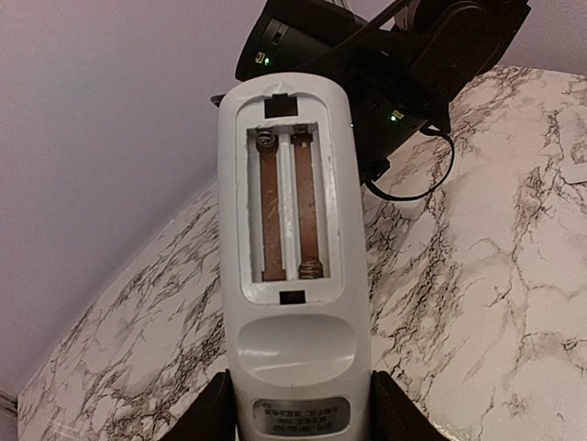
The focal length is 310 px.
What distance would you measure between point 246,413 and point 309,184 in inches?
2.76

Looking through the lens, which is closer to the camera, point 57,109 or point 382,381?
point 382,381

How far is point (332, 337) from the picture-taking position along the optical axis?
80 millimetres

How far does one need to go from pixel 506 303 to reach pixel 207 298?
312mm

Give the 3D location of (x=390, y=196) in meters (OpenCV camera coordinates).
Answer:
(0.101, -0.034, 0.333)

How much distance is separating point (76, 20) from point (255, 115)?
1.765 feet

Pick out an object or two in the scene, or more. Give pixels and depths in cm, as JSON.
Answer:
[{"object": "remote control", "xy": [292, 266], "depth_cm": 8.5}]

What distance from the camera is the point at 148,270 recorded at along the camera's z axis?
459mm

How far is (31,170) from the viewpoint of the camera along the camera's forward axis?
37.7 centimetres

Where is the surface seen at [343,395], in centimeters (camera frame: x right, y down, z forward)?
(1.2, 4.6, 7.7)

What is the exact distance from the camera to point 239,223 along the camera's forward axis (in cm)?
8.6

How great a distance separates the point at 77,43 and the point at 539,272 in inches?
26.83

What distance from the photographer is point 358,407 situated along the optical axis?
7.8cm

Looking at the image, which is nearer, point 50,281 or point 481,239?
point 481,239

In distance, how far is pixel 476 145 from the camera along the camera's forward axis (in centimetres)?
33.4

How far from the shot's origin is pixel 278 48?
0.149 m

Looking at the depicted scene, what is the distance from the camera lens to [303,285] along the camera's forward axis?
83mm

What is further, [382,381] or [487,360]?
[487,360]
